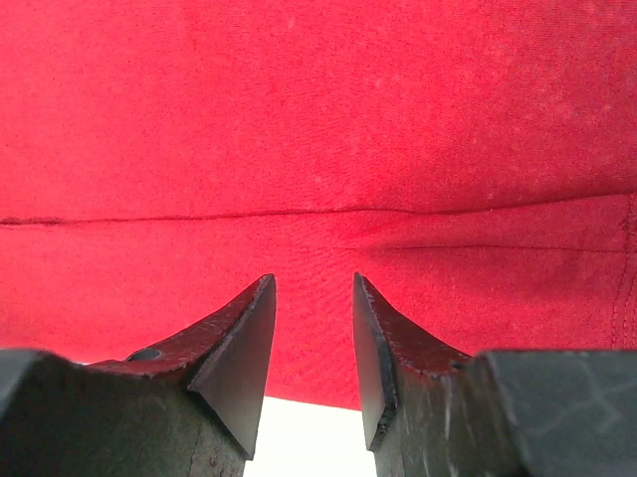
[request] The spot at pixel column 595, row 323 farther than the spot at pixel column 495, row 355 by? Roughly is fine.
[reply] Approximately 131 mm.
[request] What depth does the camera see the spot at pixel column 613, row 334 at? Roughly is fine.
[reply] Estimated at 164 mm.
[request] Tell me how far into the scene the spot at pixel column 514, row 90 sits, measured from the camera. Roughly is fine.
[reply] Maybe 148 mm.
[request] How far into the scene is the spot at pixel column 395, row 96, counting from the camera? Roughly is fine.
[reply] It's 162 mm away.
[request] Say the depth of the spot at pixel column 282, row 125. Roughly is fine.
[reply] I'd estimate 182 mm.
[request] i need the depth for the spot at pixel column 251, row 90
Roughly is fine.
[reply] It's about 181 mm away.
